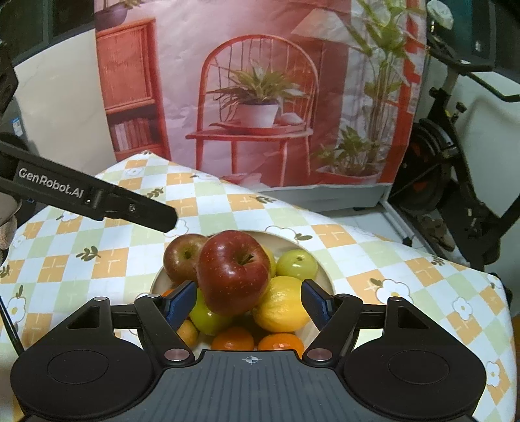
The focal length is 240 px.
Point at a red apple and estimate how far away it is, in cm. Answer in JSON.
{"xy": [233, 268], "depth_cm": 17.1}
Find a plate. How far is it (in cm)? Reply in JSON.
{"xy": [269, 239], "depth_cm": 30.9}
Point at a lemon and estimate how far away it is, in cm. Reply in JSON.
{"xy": [280, 311], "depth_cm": 19.0}
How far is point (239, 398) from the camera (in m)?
0.043
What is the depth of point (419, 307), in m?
0.244
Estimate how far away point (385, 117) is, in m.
0.829
